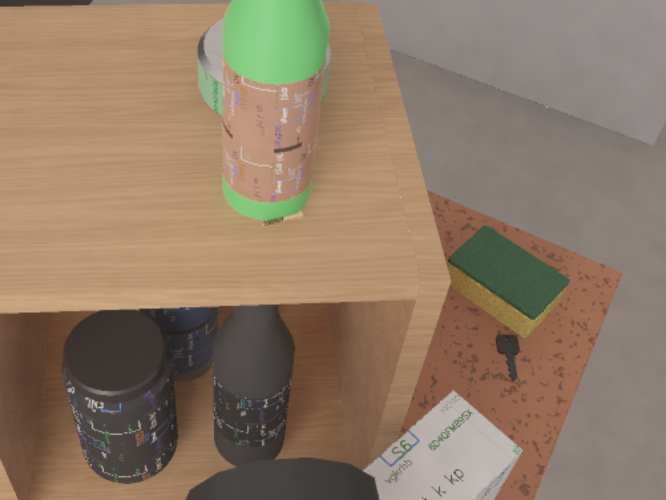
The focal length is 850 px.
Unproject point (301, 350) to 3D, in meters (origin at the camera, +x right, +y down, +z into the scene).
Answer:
(-0.030, 0.092, 0.788)

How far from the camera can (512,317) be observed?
834 mm

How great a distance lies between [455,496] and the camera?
549 mm

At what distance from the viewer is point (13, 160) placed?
0.499m

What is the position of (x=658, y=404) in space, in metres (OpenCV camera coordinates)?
(0.552, 0.264, 1.529)

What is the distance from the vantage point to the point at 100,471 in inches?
26.55

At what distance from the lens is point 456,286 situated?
865mm

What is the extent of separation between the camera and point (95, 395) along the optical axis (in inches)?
22.90

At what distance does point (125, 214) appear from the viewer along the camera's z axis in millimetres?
481

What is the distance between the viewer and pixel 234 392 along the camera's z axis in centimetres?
61.9

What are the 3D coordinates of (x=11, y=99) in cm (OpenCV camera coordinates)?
(-20.8, -9.8, 53.3)

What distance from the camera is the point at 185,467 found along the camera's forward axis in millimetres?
703
